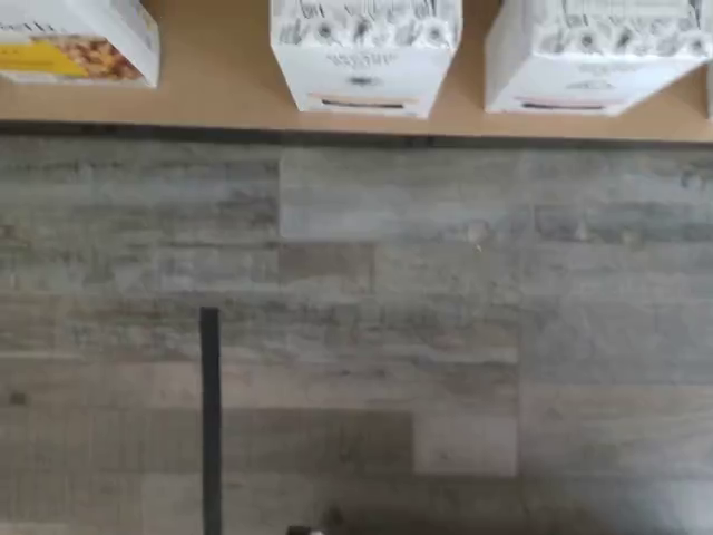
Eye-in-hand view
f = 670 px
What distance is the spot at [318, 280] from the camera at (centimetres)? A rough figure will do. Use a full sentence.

The spot at [318, 280] is at a depth of 69 cm.

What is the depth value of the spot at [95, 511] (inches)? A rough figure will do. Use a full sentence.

The spot at [95, 511] has a depth from the camera of 27 in.

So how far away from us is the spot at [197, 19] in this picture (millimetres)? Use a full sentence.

The distance from the camera to the spot at [197, 19] is 614 mm.

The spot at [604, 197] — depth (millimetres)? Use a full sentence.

The range from the camera to the spot at [604, 197] is 691 mm.

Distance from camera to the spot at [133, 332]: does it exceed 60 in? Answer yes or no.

No

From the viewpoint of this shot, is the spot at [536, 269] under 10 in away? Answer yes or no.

No

